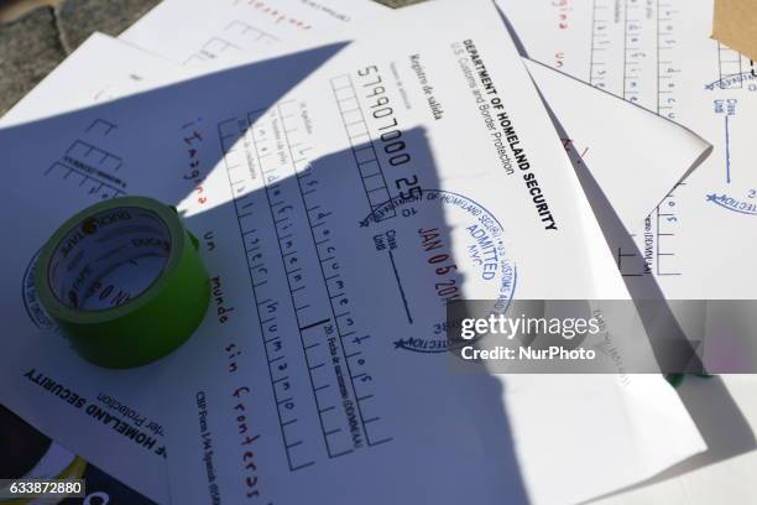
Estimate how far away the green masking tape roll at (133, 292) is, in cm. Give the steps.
Endpoints: (33, 283), (211, 283)
Real span ≈ 14.6 cm
Apparent span = 211 - 33 = 178 px
Focal length ≈ 890 px
Distance from the camera = focal length × real span / apparent span = 890 × 14.6 / 178 = 73.0 cm
